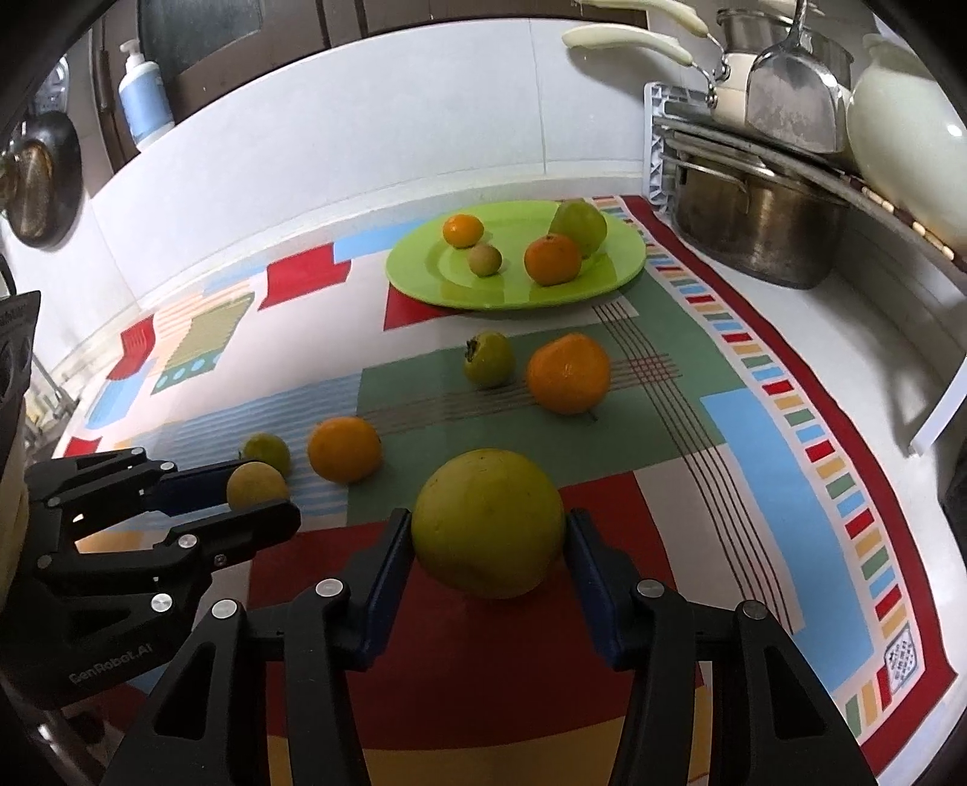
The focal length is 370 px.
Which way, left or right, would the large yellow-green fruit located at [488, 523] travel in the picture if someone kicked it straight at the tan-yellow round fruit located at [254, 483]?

left

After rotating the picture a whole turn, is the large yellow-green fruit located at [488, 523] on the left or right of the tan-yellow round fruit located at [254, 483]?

right

